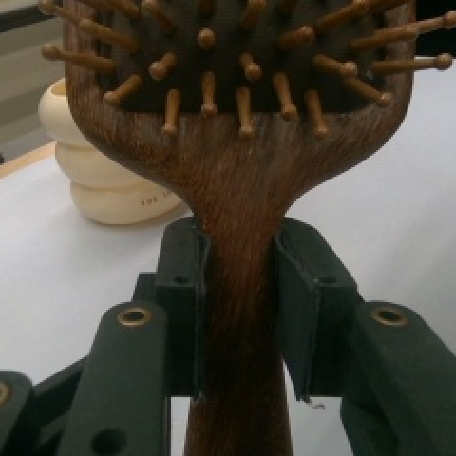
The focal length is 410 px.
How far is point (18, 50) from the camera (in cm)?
133.7
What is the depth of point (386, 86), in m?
0.08
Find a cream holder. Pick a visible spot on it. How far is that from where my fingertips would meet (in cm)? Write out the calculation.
Where the fingertips would meet: at (231, 255), depth ≈ 11.4 cm
Cream holder: at (118, 198), depth ≈ 29.4 cm
Ahead = object depth - fingertip depth = 29.4 - 11.4 = 18.0 cm
Right of the fingertips ≈ -6.5 cm
Down from the fingertips ≈ -2.9 cm
Total distance = √(ahead² + right² + down²) = √(18.0² + (-6.5)² + (-2.9)²) = 19.4 cm
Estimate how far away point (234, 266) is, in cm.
8.0
